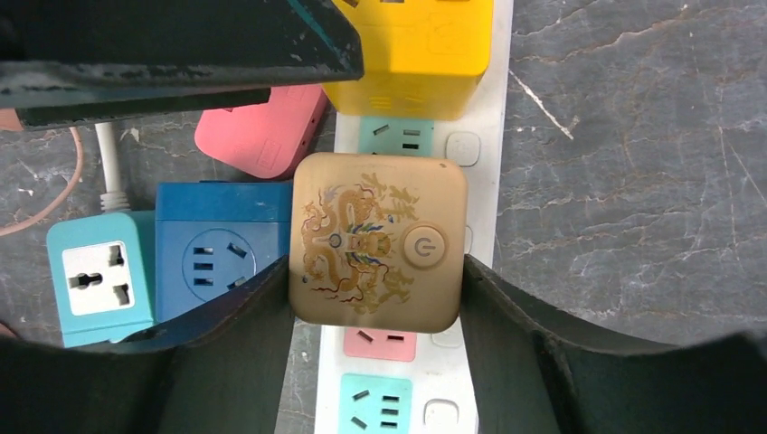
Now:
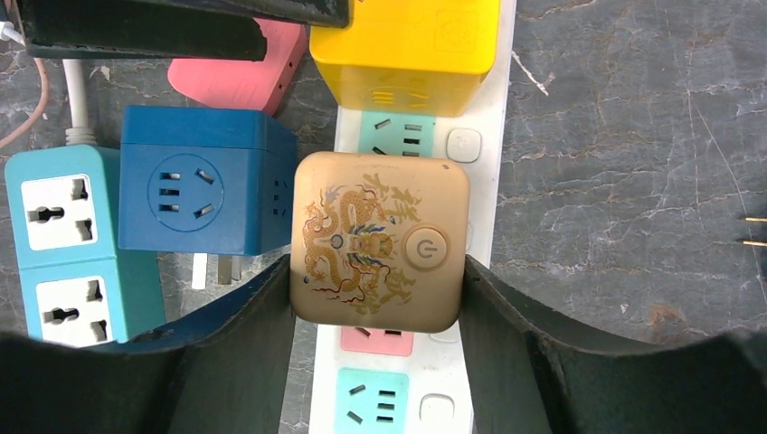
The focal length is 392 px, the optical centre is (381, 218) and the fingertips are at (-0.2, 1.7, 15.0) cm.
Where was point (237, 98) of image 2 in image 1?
[262, 157]
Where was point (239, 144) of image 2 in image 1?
[268, 218]
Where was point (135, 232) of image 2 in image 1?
[171, 306]
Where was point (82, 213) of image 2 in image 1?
[119, 279]
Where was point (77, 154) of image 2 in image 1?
[112, 221]
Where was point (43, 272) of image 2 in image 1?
[85, 336]
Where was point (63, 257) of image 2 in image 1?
[103, 321]
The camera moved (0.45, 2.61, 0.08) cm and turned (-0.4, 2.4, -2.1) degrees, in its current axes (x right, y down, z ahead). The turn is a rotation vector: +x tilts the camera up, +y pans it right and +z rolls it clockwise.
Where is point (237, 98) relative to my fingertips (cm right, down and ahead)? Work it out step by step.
Match in image 1: (262, 157)
Lens distortion: small
Without the rotation = (262, 157) rotated by (0.4, -2.4, 2.1) degrees = (246, 149)
Shift in y = 149 − 98 = 51 px
Pixels from centre = 149 − 218 = -69 px
Depth = (focal length × move down − pixels from centre × move ahead) / shift = (392 × 2.61 − (-69) × 0.08) / 51 = (1023.12 − (-5.52)) / 51 = 1028.64 / 51 = 20.2 cm
Right of the camera = (x − centre x) × depth / focal length = (237 − 381) × 20.2 / 392 = -7.4 cm
Down from the camera = (y − centre y) × depth / focal length = (98 − 218) × 20.2 / 392 = -6.2 cm
From the fingertips = (right, down, depth) − fingertips = (-7.4, -6.2, 20.2) − (-0.2, 1.7, 15.0) = (-7.2, -7.9, 5.2) cm
Between the fingers? no
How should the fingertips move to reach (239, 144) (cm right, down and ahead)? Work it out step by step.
Match in image 1: (268, 218)
Lens distortion: small
Without the rotation = (268, 218) rotated by (0.4, -2.4, 2.1) degrees = (250, 211)
Shift in y = 211 − 144 = 67 px
Pixels from centre = 211 − 218 = -7 px
Depth = (focal length × move down − pixels from centre × move ahead) / shift = (392 × 2.61 − (-7) × 0.08) / 67 = (1023.12 − (-0.56)) / 67 = 1023.68 / 67 = 15.3 cm
Right of the camera = (x − centre x) × depth / focal length = (239 − 381) × 15.3 / 392 = -5.5 cm
Down from the camera = (y − centre y) × depth / focal length = (144 − 218) × 15.3 / 392 = -2.9 cm
From the fingertips = (right, down, depth) − fingertips = (-5.5, -2.9, 15.3) − (-0.2, 1.7, 15.0) = (-5.3, -4.6, 0.3) cm
Between the fingers? no
